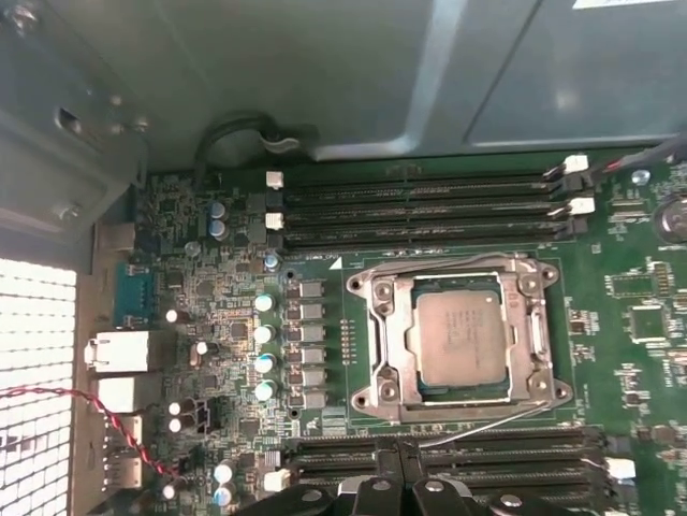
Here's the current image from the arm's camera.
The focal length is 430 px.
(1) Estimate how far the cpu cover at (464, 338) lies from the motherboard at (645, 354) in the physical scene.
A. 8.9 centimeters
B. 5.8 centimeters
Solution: A
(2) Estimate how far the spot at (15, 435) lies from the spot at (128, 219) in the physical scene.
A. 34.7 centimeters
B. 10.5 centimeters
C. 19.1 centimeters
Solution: B
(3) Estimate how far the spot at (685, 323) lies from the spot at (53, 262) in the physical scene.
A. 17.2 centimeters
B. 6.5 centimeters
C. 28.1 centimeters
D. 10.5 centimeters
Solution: C
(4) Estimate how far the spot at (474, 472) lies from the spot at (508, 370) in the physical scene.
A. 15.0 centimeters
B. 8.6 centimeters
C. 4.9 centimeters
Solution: C
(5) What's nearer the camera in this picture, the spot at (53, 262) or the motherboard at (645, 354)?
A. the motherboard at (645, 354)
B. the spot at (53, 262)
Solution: B
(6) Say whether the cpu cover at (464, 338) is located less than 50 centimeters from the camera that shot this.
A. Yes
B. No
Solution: A
